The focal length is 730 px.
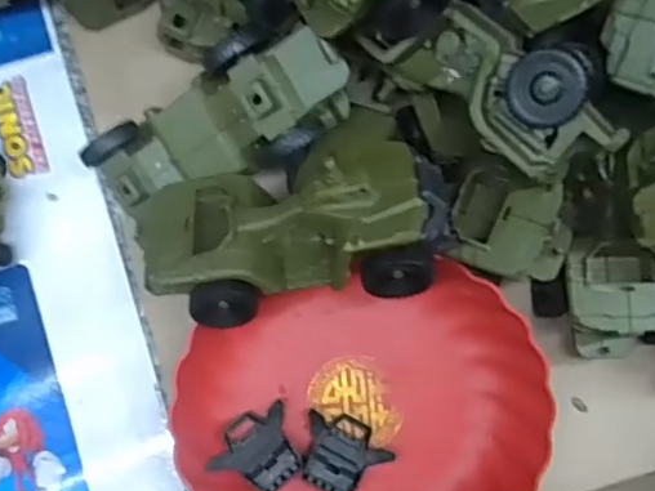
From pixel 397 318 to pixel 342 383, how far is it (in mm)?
63

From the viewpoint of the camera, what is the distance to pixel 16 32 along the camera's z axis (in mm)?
571

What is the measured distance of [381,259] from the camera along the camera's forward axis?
1.432 feet

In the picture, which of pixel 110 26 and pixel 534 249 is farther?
pixel 110 26

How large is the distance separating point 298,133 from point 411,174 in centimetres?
7.5

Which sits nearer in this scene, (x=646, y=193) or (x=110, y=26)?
(x=646, y=193)

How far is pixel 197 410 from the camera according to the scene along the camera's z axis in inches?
19.37

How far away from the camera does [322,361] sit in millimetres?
535

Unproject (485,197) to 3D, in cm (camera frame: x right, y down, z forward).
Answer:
(10.7, -3.1, 51.8)

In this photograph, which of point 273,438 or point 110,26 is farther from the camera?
point 110,26

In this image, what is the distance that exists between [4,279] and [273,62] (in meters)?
0.257

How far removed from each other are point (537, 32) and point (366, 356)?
0.806 feet

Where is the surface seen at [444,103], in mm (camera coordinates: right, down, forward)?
(79, -96, 522)

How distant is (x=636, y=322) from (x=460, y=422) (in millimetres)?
136

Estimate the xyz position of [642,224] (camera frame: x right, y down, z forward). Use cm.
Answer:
(19.5, -1.1, 47.3)

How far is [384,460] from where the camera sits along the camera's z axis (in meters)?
0.519

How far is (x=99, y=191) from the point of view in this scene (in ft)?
1.818

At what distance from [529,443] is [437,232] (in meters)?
0.180

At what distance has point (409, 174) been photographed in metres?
0.434

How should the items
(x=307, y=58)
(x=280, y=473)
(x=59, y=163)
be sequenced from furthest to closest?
1. (x=59, y=163)
2. (x=280, y=473)
3. (x=307, y=58)

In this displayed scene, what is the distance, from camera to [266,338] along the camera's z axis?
1.733ft

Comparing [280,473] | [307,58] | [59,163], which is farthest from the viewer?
[59,163]

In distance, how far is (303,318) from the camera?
0.534 m
